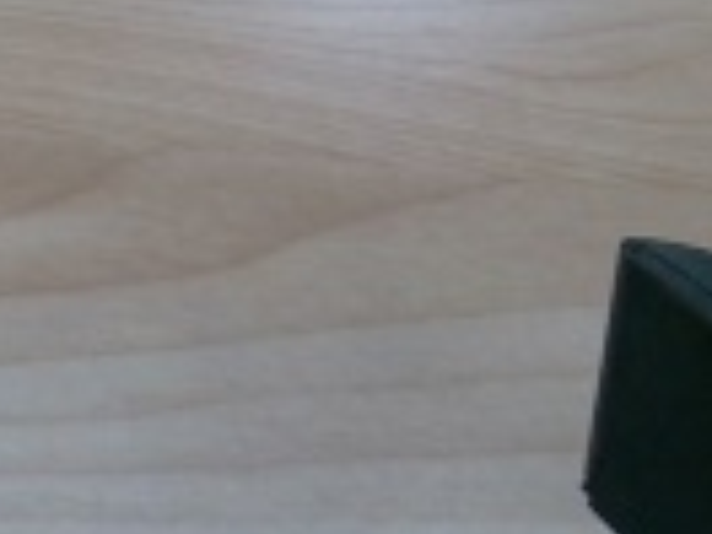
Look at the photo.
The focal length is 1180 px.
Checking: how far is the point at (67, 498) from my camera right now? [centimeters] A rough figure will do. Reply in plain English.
Looks like 15 cm.
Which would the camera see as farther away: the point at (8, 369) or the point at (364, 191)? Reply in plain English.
That would be the point at (364, 191).
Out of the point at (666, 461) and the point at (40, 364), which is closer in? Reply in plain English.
The point at (666, 461) sits closer.
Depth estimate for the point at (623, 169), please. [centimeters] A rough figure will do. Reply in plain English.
About 19 cm from the camera.
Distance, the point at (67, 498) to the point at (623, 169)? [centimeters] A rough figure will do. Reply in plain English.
About 10 cm.
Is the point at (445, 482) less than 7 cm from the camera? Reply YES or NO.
NO
